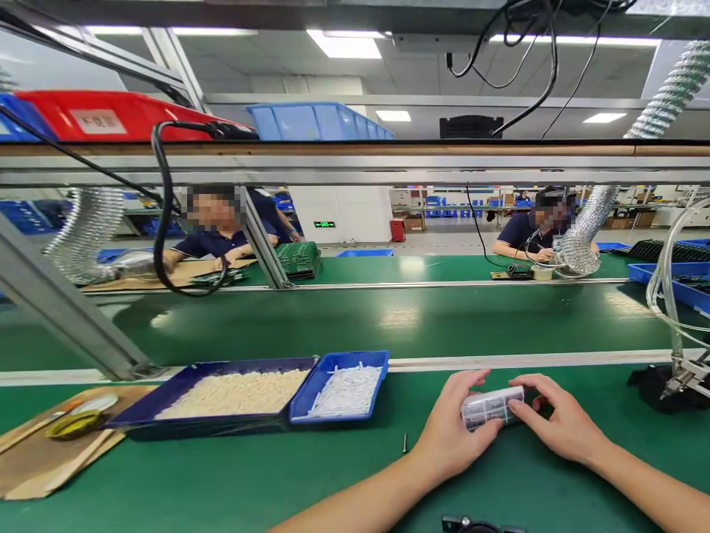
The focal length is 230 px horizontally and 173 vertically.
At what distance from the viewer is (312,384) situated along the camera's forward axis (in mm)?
462

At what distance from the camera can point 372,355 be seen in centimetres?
47.9

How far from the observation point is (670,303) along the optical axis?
0.592 ft

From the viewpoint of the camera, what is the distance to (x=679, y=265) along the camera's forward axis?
1.442 ft

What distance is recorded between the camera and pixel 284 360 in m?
0.544

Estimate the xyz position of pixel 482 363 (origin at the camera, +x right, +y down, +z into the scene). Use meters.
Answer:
(0.244, 0.269, 0.417)

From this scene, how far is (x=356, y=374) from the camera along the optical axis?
48.2 centimetres

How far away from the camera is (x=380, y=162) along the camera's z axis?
32.2 cm

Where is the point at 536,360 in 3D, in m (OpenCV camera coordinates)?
(0.345, 0.259, 0.371)

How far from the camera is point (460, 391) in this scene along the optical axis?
284 millimetres

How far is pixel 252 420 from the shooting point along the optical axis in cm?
42.6

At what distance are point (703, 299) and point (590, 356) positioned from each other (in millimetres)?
512

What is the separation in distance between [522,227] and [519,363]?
101.7 cm

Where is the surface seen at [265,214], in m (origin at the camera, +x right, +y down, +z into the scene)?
(-0.614, -0.527, 2.252)

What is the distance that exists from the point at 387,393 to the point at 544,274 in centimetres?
74.1
